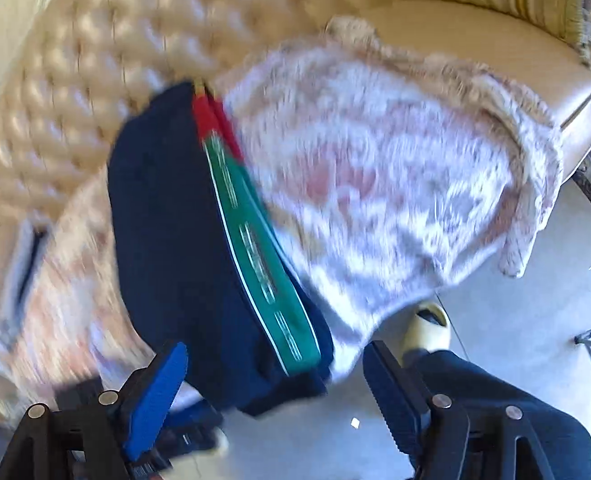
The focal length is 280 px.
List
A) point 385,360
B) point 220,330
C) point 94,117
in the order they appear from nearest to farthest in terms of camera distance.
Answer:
point 385,360 → point 220,330 → point 94,117

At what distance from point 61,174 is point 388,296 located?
0.926 meters

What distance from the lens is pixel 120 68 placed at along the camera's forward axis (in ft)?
1.660

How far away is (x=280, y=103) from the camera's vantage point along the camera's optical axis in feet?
1.019

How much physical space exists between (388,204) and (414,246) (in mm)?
37

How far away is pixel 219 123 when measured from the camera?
0.291 m

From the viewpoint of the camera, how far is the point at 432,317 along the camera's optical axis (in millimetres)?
559

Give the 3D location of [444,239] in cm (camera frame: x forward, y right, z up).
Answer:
(19.7, 11.7, 0.3)

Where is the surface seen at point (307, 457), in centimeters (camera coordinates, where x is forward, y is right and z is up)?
(52.6, 4.2, -52.5)

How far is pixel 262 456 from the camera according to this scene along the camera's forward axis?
0.557m

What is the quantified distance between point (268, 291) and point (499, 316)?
651mm

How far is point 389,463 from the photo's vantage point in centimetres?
46.0

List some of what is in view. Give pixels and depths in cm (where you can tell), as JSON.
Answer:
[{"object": "sofa", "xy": [481, 38]}, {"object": "blanket", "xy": [391, 191], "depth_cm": 20.2}]

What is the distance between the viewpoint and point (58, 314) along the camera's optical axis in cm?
33.3

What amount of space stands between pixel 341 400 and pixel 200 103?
0.662 meters

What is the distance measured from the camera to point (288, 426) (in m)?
0.581

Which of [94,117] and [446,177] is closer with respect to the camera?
[446,177]
